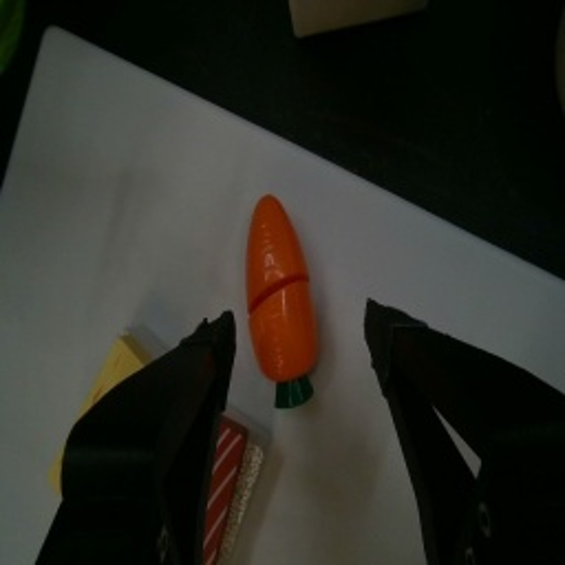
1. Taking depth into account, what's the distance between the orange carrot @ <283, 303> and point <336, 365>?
Around 4.6 cm
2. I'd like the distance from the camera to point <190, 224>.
Around 22.5 cm
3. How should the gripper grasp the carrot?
Gently, across its sides
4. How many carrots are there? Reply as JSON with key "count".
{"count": 1}
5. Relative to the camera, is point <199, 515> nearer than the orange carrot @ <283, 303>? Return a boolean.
True
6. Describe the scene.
A toy carrot with a cut line across it lies on a white board between two black gripper fingers. A yellow object and a red, white-striped piece are partly hidden behind the left finger. The surface beyond the board is dark.
